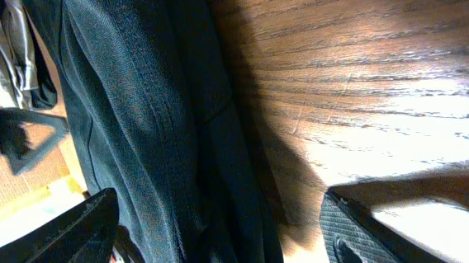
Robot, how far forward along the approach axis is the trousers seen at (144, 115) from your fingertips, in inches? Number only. 0.8
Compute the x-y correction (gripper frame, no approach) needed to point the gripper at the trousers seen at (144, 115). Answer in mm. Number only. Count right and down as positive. [-30, -28]
